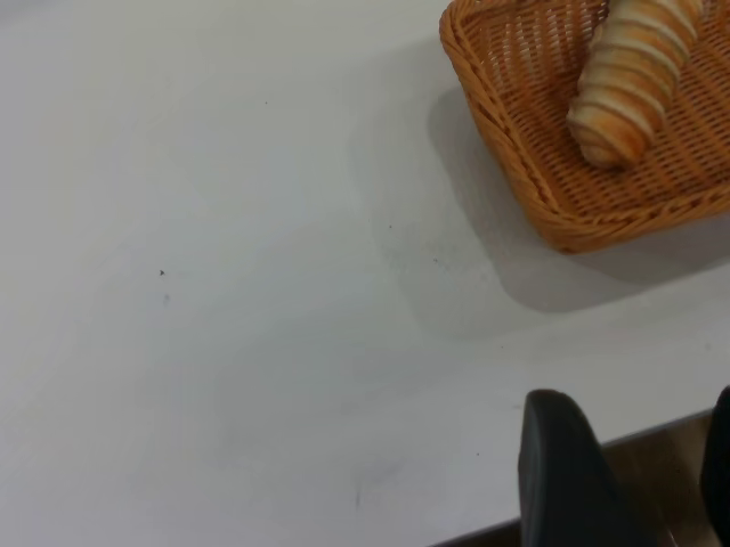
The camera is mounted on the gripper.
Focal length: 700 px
The camera is separated from the surface at <589, 178> by 48.6 cm.
Out of the surface at <641, 154> and the surface at <365, 120>, closest to the camera is the surface at <641, 154>.
The distance separating the surface at <641, 154> and the surface at <290, 455> is roughly 30.1 cm.
The distance from the camera to the surface at <514, 154> is 39.9 cm.
Depth-wise, of the surface at <654, 49> and the surface at <123, 127>, the nearer is the surface at <654, 49>.
The surface at <654, 49> and the surface at <514, 154> are 14.1 cm apart.
The Euclidean distance from the surface at <123, 127> to the surface at <589, 178> measures 36.3 cm.
Seen from the camera, the surface at <290, 455> lies at a depth of 43.5 cm.
